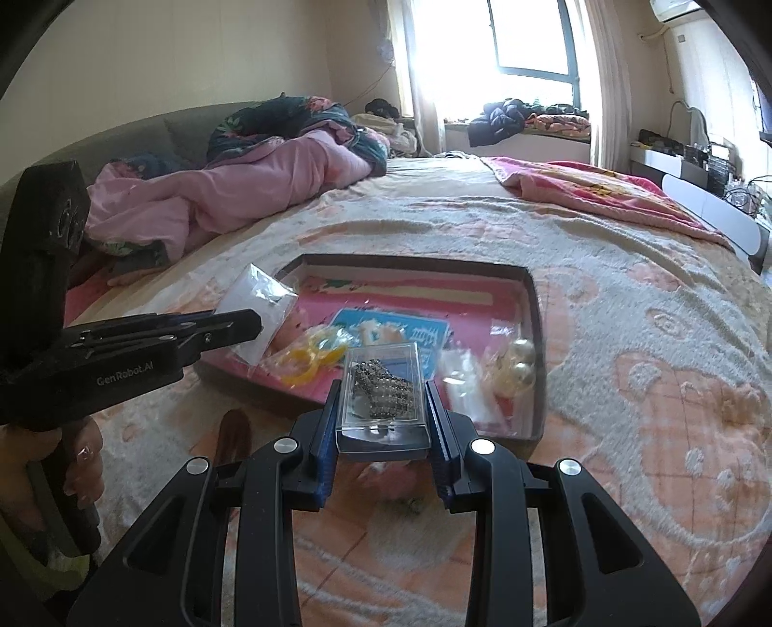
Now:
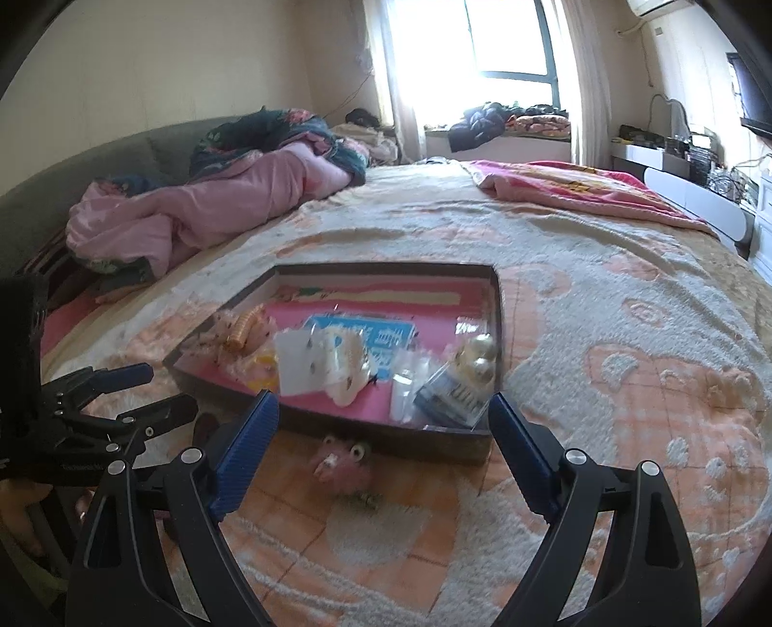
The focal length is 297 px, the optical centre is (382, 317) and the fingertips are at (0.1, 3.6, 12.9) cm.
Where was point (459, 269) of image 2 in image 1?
[492, 268]
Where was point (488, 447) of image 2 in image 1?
[532, 452]
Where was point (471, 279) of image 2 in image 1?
[503, 279]
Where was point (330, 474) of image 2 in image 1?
[377, 479]
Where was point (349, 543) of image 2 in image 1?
[391, 549]
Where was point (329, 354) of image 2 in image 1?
[368, 351]
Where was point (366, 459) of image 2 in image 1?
[413, 463]
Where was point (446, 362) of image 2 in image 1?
[487, 365]
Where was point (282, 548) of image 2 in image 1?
[322, 554]
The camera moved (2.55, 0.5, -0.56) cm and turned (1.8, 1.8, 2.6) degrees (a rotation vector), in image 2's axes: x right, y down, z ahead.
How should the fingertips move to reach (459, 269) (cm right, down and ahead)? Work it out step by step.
Match in image 1: (492, 268)
Lens distortion: too large to triangulate
Depth: about 33.1 cm
Right of the camera: about 8.8 cm
Down from the camera: about -5.5 cm
From the fingertips = (right, down, depth) - fingertips = (8.8, -5.5, 33.1) - (0.1, 3.6, 12.9) = (8.7, -9.1, 20.2) cm
Is that point where the fingertips would close? no
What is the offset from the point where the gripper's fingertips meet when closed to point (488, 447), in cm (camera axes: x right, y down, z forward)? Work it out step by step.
Match in image 1: (532, 452)
Lens distortion: too large to triangulate
Depth: about 14.8 cm
Right of the camera: about 6.0 cm
Down from the camera: about 7.4 cm
From the fingertips = (right, down, depth) - fingertips = (6.0, 7.4, 14.8) - (0.1, 3.6, 12.9) = (5.9, 3.8, 1.9) cm
Is that point where the fingertips would close? no
